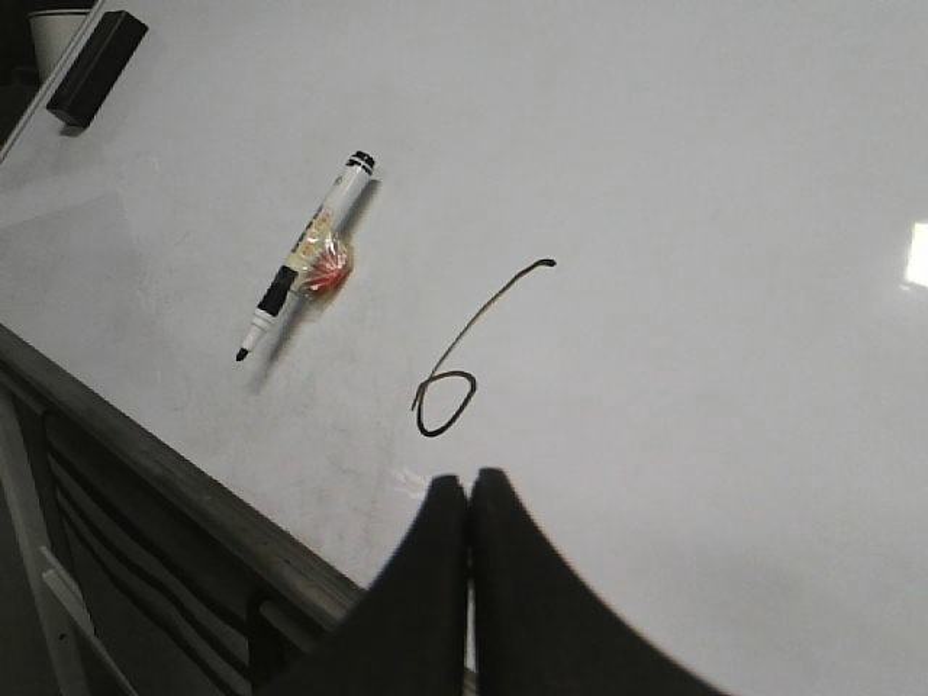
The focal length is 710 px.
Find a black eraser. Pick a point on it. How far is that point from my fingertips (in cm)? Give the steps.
Where the fingertips would meet: pixel (474, 525), depth ~ 11.7 cm
Black eraser: pixel (97, 65), depth ~ 71.2 cm
Ahead = object depth - fingertip depth = 71.2 - 11.7 = 59.5 cm
Right of the fingertips ~ -37.0 cm
Down from the fingertips ~ -29.7 cm
Straight-line distance = sqrt(ahead**2 + right**2 + down**2) = sqrt(59.5**2 + (-37.0)**2 + (-29.7)**2) = 76.1 cm
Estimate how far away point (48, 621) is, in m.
1.042
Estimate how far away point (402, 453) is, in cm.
33.5
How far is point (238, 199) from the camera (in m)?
0.509
